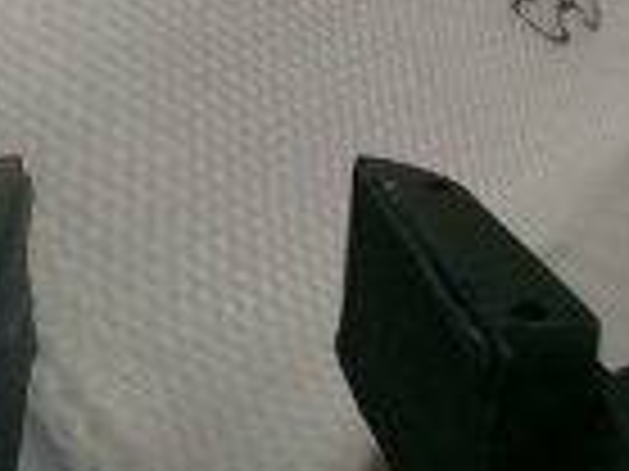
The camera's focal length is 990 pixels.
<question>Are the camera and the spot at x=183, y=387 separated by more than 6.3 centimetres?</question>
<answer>Yes</answer>
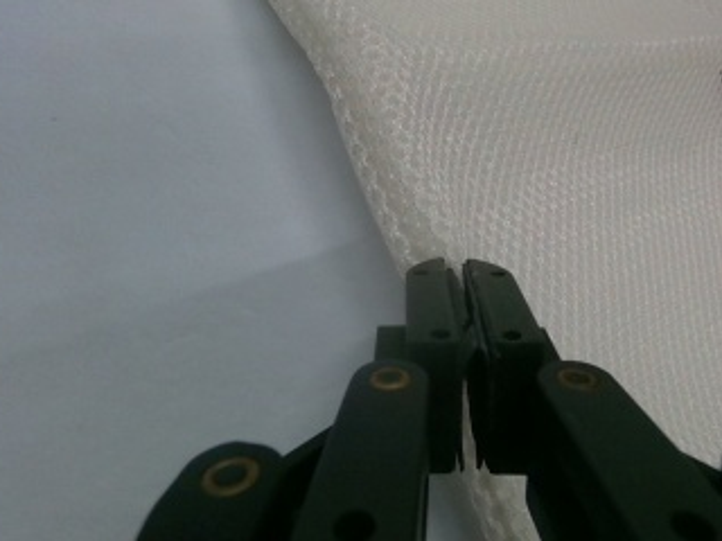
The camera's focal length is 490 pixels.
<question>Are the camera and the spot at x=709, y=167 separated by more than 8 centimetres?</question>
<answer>Yes</answer>
